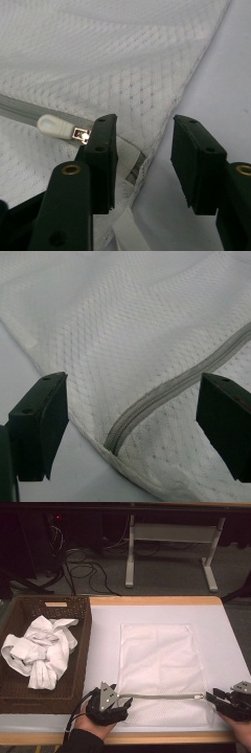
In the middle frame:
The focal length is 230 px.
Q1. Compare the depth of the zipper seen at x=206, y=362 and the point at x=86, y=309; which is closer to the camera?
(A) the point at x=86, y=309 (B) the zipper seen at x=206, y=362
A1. B

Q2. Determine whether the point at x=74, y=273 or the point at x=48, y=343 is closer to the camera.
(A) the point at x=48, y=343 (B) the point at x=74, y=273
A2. A

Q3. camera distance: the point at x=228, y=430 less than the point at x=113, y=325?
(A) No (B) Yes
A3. B

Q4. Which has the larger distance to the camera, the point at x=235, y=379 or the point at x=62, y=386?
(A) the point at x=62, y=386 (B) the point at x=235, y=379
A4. B

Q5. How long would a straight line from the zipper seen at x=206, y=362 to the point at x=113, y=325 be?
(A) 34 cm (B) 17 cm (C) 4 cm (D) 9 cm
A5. D

